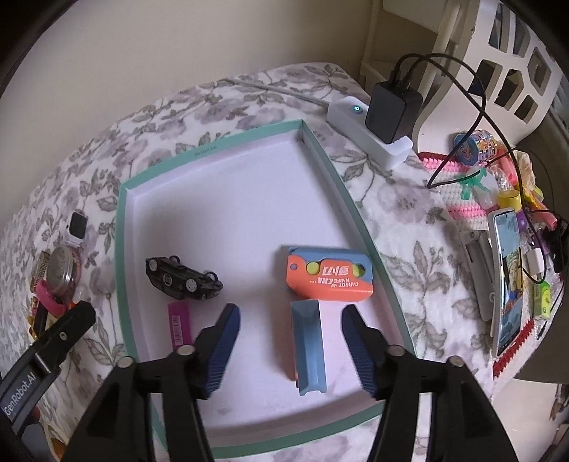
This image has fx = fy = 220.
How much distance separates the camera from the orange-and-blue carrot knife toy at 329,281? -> 164 mm
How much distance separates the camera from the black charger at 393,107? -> 161 mm
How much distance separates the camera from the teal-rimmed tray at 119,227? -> 182 mm
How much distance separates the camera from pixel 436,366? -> 60 mm
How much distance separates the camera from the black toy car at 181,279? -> 154 mm
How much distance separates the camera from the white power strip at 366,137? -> 220 mm
